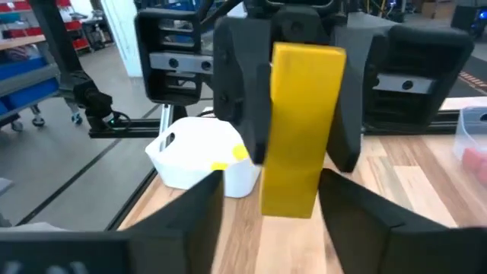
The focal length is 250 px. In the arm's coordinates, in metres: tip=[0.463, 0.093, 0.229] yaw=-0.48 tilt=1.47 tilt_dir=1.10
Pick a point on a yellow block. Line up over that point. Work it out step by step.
Yellow block: at (301, 130)
Where the gripper would land: (271, 180)
Offset right in the picture ≈ 0.013 m
Offset up in the picture ≈ -0.003 m
Picture right, in the arm's axes = (cos(yaw), sin(yaw)) = (cos(-0.48), sin(-0.48)) = (0.887, -0.462)
Picture up, in the arm's axes = (-sin(yaw), cos(yaw)) = (0.462, 0.887)
Move = offset right · picture right + offset up · picture up = 0.013 · (0.887, -0.462) + (-0.003) · (0.462, 0.887) = (0.010, -0.009) m
New position = tip + move = (0.463, 0.093) + (0.010, -0.009) = (0.473, 0.084) m
Distance to move = √(0.010² + (-0.009)²) = 0.013 m
Lined up already (within 0.02 m)? 0.013 < 0.02, so yes
